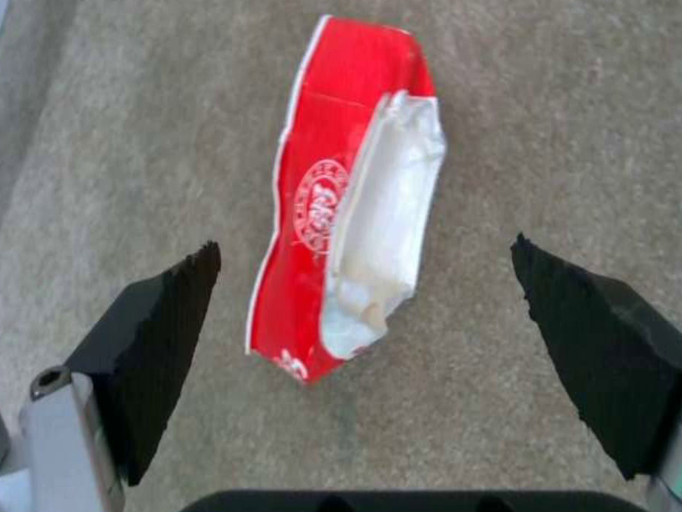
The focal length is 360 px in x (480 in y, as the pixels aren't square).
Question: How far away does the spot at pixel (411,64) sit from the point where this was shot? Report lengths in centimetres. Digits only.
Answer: 17.0

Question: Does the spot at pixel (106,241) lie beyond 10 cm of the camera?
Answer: yes

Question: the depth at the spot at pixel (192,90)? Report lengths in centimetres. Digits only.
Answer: 29.1

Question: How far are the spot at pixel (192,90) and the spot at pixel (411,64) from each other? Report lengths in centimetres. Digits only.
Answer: 19.9

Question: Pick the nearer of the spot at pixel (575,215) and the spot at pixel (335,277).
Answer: spot at pixel (335,277)

